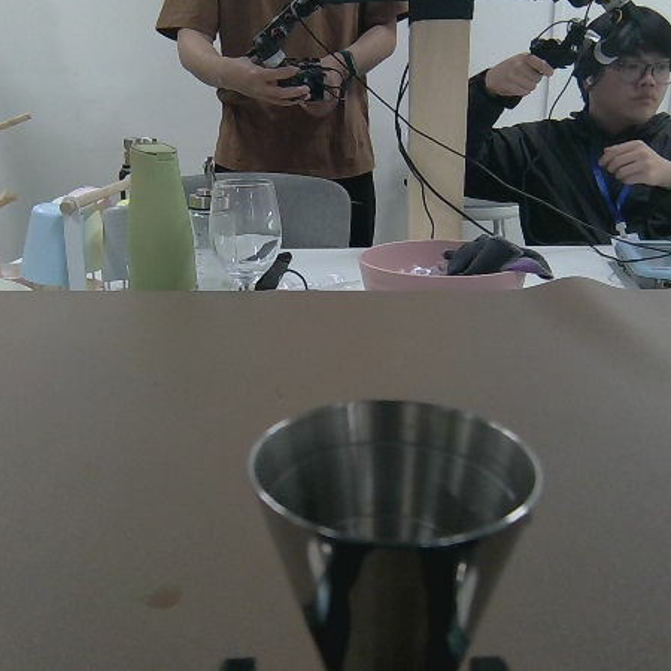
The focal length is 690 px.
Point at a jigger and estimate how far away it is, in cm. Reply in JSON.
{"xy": [398, 503], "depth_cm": 13.8}
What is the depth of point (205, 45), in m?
1.497
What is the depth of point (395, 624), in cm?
10.9
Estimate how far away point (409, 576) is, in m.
0.101
